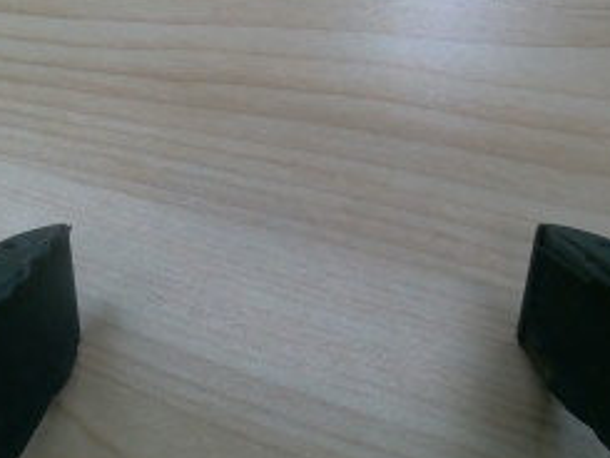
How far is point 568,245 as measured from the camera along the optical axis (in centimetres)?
8.3

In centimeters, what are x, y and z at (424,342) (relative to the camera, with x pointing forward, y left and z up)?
(10.4, -2.2, -2.1)

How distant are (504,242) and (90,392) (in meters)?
0.086

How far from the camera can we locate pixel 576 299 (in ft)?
0.263

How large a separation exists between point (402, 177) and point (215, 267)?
0.045m

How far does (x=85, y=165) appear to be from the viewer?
0.116 metres

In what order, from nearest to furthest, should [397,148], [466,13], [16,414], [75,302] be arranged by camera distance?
1. [16,414]
2. [75,302]
3. [397,148]
4. [466,13]

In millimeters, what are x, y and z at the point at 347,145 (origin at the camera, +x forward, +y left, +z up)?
(124, -9, 19)

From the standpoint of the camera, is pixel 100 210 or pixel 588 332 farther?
pixel 100 210

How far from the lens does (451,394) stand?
10.0 centimetres

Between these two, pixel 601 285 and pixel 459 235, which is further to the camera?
pixel 459 235

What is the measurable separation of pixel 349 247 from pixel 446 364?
0.094ft

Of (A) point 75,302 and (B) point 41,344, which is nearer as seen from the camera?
(B) point 41,344

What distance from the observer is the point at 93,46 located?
13.1cm

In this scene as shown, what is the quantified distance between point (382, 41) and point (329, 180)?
0.147ft

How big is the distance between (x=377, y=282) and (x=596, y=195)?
5.4 centimetres

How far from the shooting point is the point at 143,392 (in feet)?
0.313

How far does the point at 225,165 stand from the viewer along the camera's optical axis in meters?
0.118

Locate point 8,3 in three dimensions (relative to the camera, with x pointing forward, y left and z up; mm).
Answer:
(136, 79, 60)

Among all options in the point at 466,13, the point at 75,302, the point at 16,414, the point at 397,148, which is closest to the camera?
the point at 16,414

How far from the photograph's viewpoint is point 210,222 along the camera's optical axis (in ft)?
0.367

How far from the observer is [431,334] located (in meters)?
0.105

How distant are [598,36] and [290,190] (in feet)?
0.307
